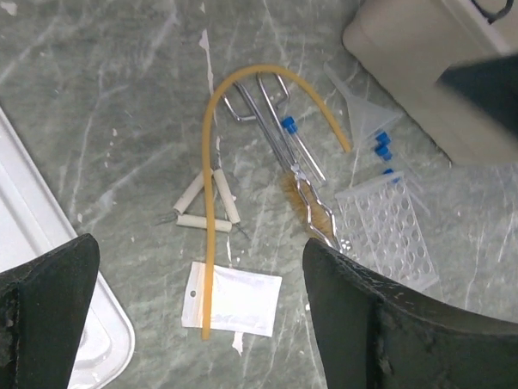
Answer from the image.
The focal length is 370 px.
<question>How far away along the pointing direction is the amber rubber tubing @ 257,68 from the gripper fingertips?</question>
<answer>27.1cm</answer>
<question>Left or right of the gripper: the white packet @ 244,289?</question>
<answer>Right</answer>
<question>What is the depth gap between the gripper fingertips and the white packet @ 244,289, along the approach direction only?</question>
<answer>8.1cm</answer>
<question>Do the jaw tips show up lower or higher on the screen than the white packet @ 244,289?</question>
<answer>Higher</answer>
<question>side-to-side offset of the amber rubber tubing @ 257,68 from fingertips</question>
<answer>4.8cm right</answer>
